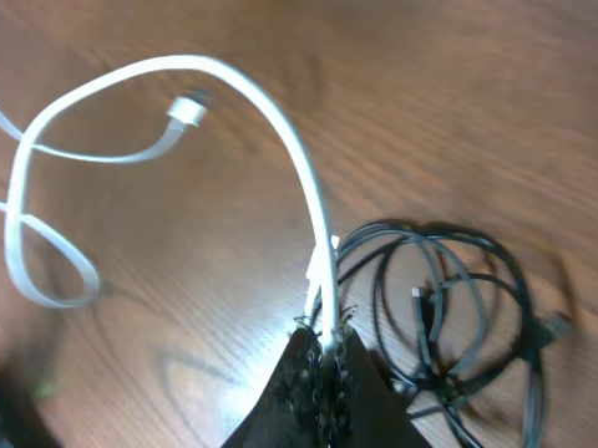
From the camera's viewpoint, the closer of point (419, 261) and point (192, 198) is point (419, 261).
Point (16, 50) and point (110, 32) are 0.167 m apart.
The camera sees point (183, 141) at a depth of 0.419 m.
